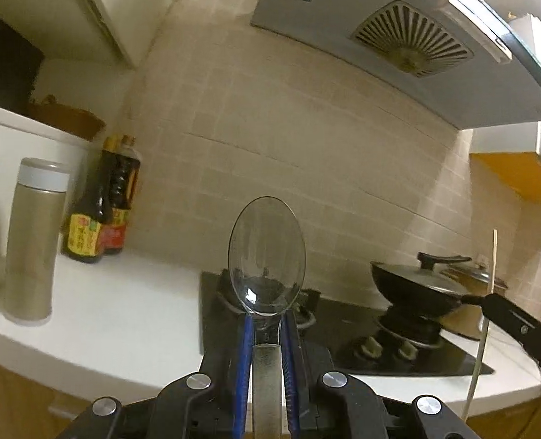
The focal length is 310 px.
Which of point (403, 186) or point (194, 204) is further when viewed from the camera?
point (403, 186)

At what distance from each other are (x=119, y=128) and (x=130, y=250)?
1.168ft

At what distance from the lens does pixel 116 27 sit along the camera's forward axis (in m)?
0.506

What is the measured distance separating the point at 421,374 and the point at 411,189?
702 mm

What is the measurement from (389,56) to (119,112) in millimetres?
806

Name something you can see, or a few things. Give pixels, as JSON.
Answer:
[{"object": "steel spoon", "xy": [267, 256]}]

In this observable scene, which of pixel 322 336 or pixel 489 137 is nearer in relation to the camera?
pixel 322 336

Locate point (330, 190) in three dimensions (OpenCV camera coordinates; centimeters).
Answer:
(18.6, -9.2, 94.2)

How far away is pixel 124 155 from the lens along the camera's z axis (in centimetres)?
66.3

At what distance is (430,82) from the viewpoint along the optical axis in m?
0.854

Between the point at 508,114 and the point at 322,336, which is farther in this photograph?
the point at 508,114

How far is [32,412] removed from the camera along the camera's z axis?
25.4 centimetres

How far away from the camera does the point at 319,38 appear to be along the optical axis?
84.5 centimetres

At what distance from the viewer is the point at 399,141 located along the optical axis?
98.5cm

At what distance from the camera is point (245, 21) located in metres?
0.828

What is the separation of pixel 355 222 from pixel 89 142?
81.3cm

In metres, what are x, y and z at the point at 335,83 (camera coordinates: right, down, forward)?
(0.211, -0.446, 0.913)

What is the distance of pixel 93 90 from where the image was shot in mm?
728
